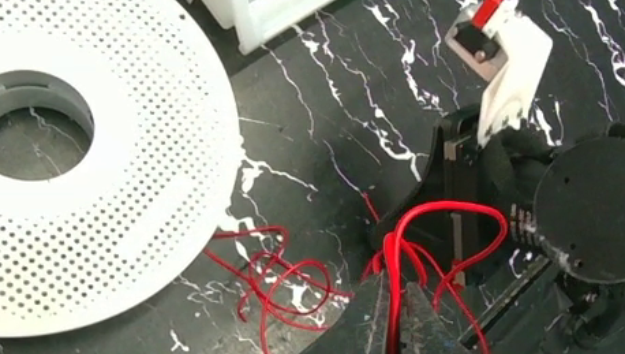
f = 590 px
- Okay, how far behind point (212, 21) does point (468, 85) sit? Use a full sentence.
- The distance from the camera to point (468, 85) exceeds that to point (212, 21) by 66 millimetres.
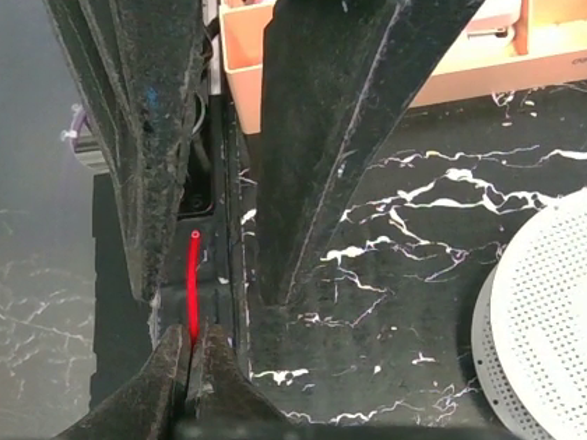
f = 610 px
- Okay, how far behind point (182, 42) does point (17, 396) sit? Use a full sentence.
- The distance from the camera to point (17, 396) exceeds that to point (182, 42) by 372 millimetres.
